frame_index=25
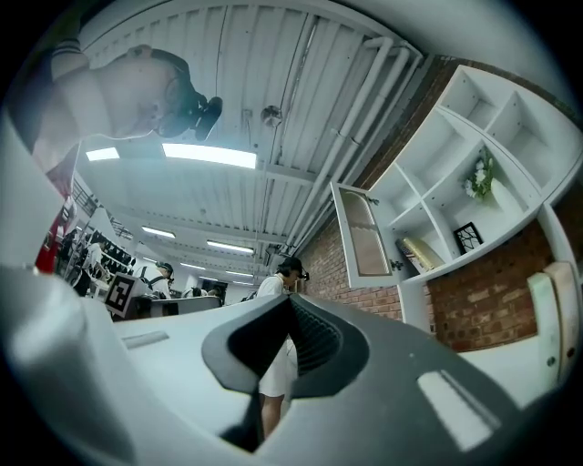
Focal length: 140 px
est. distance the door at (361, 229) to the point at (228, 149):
143 cm.
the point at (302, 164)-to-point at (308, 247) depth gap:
101 cm.
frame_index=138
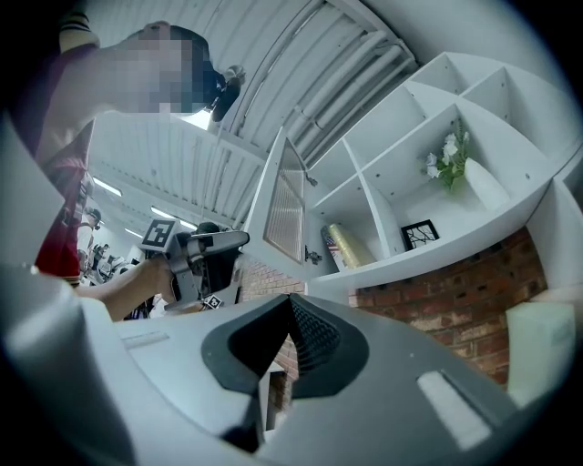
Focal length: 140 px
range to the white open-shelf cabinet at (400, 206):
48 cm.
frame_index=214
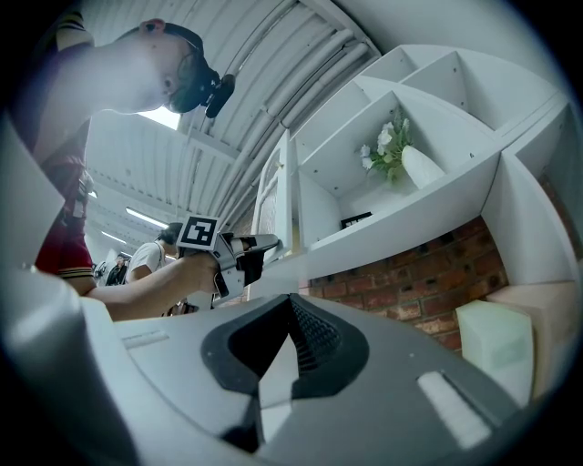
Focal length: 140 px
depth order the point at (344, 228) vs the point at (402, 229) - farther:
The point at (344, 228).
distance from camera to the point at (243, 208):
208 cm.
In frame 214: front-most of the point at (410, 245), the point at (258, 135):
The point at (410, 245).
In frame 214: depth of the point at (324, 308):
8 cm.
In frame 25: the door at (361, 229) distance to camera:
68 cm.
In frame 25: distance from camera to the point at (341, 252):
163 cm.
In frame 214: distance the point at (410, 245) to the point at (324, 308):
37 cm.
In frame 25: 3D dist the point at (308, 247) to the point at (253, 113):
241 cm.
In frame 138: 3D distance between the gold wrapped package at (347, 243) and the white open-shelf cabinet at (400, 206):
29 cm.
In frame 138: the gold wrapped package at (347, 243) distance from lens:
46 cm.
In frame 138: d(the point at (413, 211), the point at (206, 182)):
267 cm.
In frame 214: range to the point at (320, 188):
51 cm.
